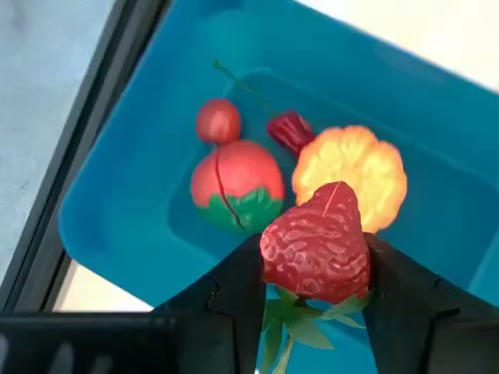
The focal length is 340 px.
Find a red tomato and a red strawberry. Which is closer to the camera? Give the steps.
Red tomato: pixel (236, 187), depth ≈ 14.5 cm
Red strawberry: pixel (316, 249), depth ≈ 8.3 cm
Compare the depths: 8.3 < 14.5
Closer: red strawberry
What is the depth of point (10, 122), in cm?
83.4
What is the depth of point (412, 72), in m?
0.125
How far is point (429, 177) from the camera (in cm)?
17.6
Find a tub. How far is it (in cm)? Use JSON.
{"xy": [133, 178], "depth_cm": 14.5}
